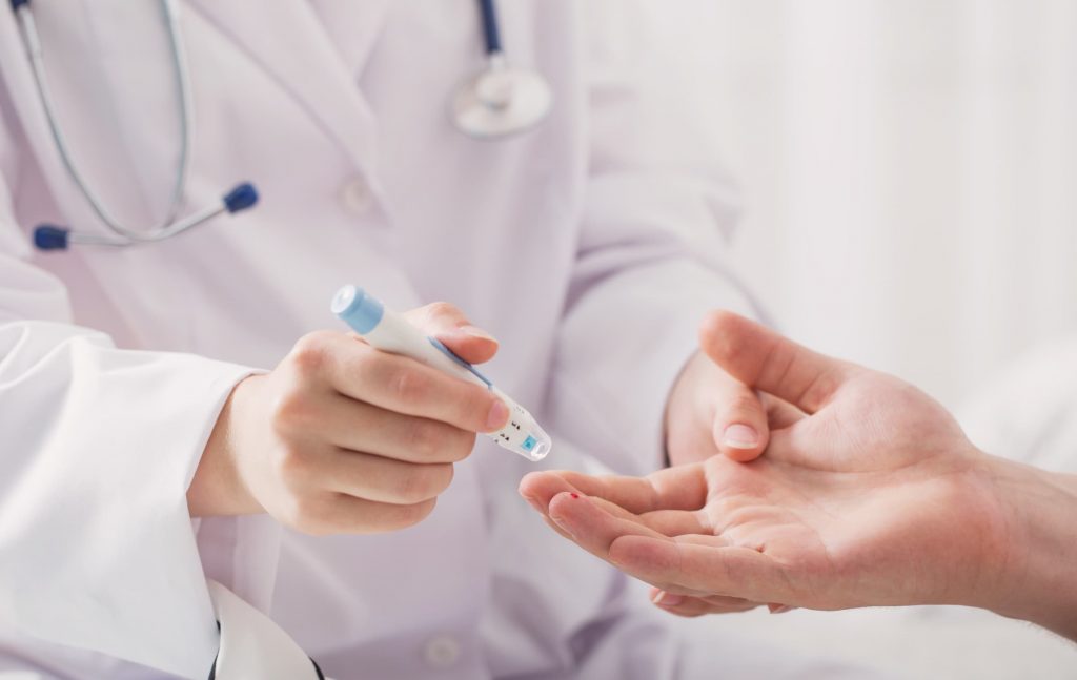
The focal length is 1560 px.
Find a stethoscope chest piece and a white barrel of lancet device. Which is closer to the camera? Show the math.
Stethoscope chest piece: pixel (501, 101), depth ≈ 74.3 cm
White barrel of lancet device: pixel (440, 358), depth ≈ 52.2 cm
Depths: 52.2 < 74.3
Answer: white barrel of lancet device
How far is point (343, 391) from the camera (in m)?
0.514
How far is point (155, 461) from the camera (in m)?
0.563
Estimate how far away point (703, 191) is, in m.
0.860
